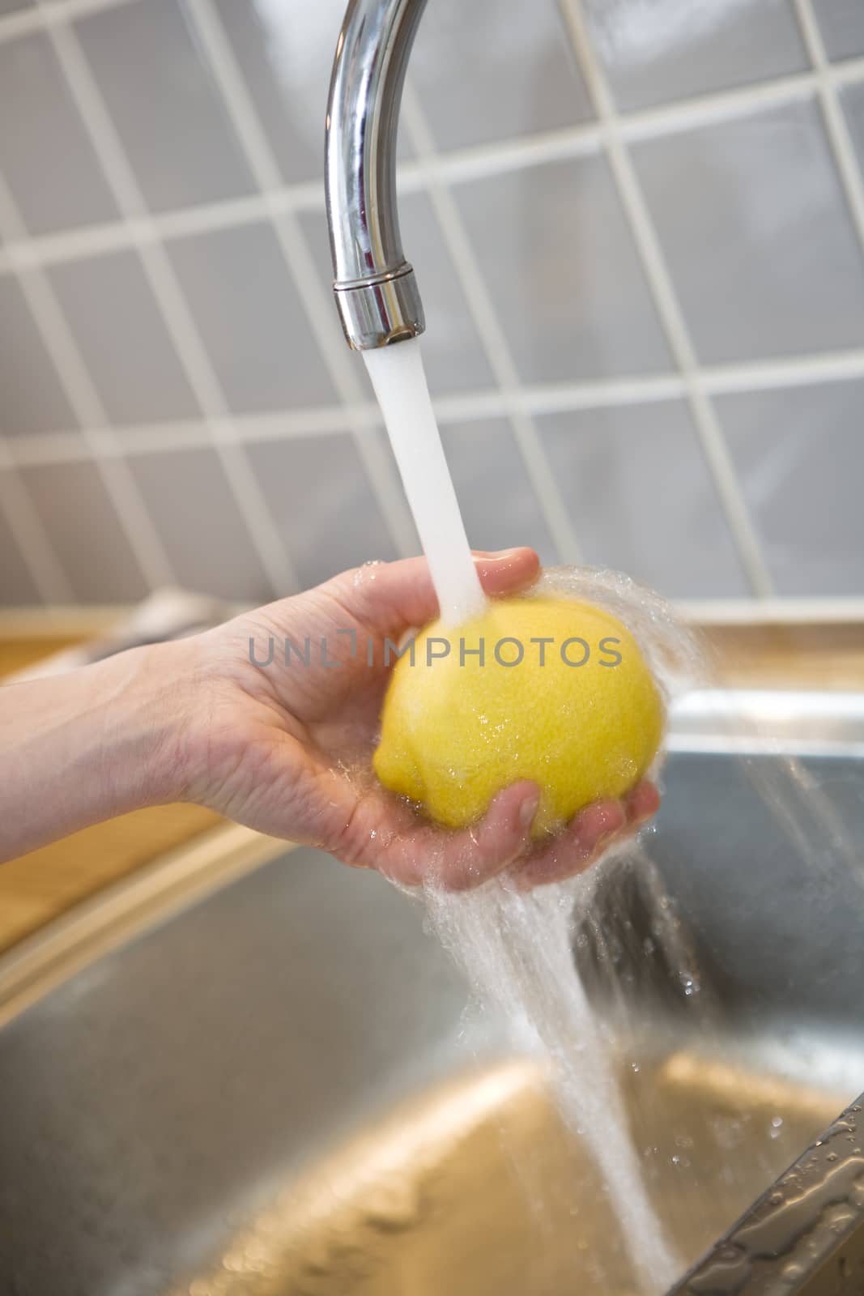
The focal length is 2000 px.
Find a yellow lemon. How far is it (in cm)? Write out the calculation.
Pixel: (518, 712)
Opposite edges: (381, 740), (656, 686)
Apparent size = sqrt((656 - 381)**2 + (740 - 686)**2) = 280 px
Physical size ~ 8.0 cm
Distance = focal length * physical size / apparent size = 2000 * 8.0 / 280 = 57.1 cm
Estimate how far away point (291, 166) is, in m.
0.802
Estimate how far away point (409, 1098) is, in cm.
75.8
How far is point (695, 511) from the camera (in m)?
0.760
